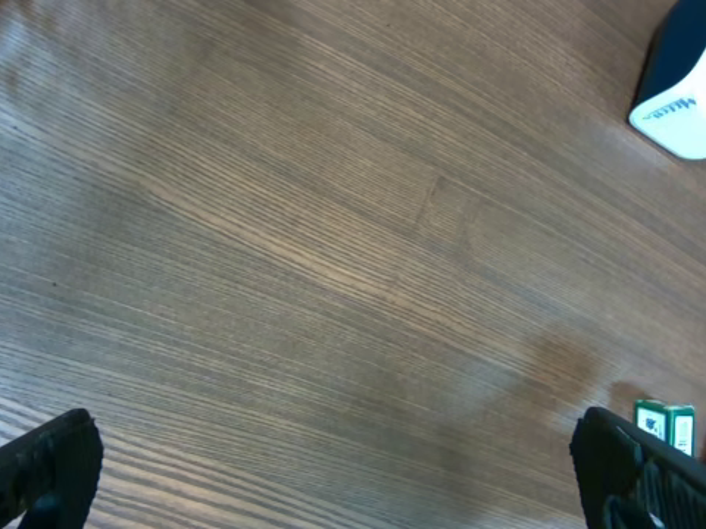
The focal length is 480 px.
Prompt: Tell me the distance between the camera and the point at (705, 432). Answer in cm. Just the number.
Response: 40.9

Prompt: Next: depth of the point at (636, 369) minus depth of the point at (105, 384). Answer in cm. Just the number.
Response: 13.5

Prompt: camera to the point at (230, 481) distance pls
Answer in cm. Just the number.
Response: 27.0

